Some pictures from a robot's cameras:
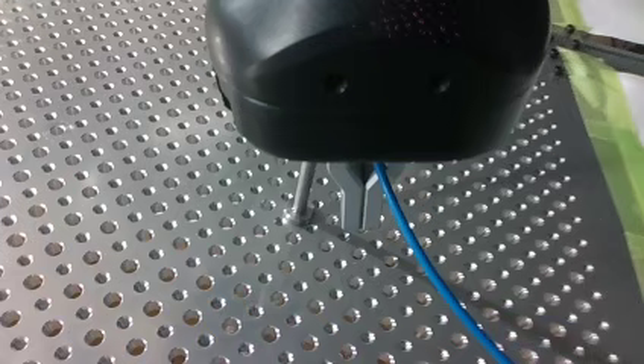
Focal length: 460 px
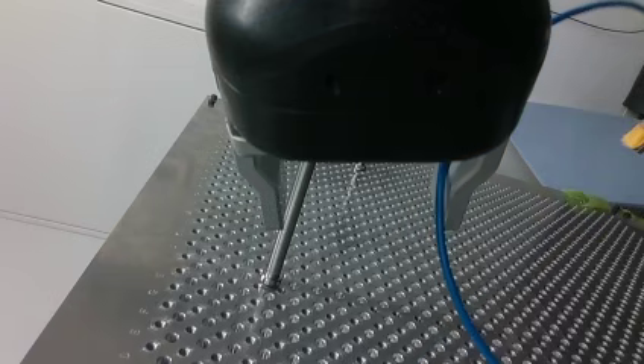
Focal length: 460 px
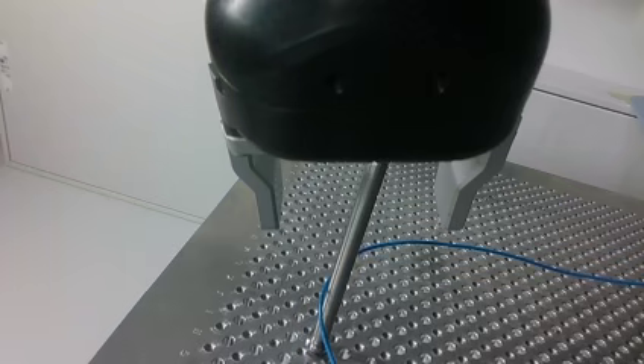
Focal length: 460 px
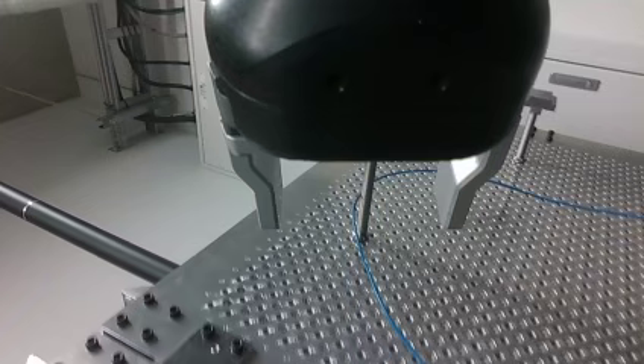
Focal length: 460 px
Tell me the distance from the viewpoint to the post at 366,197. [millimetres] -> About 487 millimetres
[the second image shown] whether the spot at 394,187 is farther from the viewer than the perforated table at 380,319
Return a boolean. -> True
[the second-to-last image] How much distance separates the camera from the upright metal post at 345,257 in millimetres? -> About 286 millimetres
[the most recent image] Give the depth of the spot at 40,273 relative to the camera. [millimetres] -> About 1393 millimetres
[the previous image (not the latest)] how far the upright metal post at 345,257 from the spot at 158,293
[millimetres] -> About 151 millimetres
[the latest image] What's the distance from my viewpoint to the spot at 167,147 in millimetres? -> About 2109 millimetres
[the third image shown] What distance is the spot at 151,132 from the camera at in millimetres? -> About 1362 millimetres
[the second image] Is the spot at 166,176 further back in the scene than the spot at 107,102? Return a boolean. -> False
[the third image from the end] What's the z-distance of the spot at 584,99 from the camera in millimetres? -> About 1526 millimetres
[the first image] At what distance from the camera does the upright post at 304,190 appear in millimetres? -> About 264 millimetres
